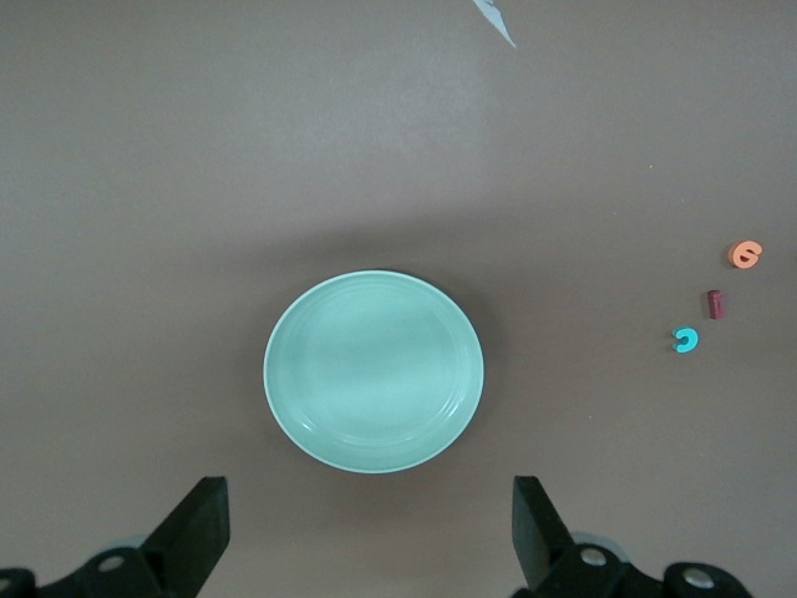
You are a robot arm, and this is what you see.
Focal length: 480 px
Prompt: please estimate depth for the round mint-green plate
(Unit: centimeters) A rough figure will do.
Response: Roughly 45 cm

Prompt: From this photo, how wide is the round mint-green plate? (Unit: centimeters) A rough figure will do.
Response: Roughly 20 cm

